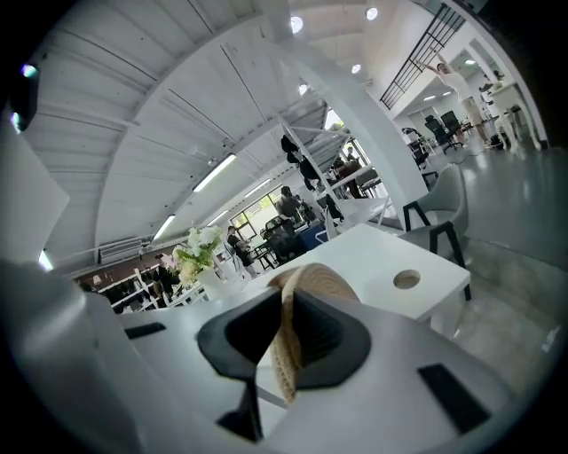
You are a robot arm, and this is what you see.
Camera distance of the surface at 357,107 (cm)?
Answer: 74.6 centimetres
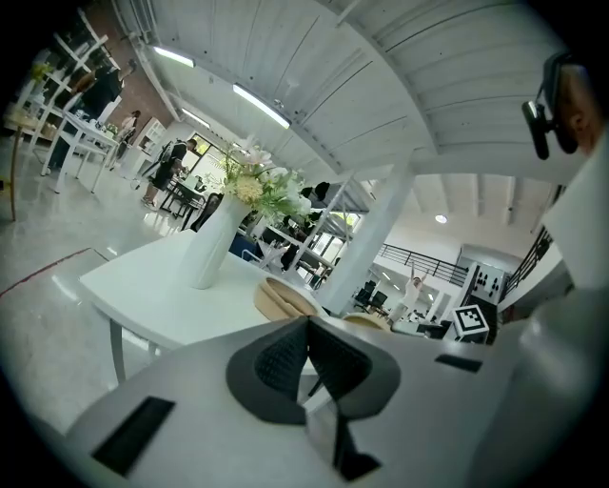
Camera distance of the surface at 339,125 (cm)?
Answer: 182.3 centimetres
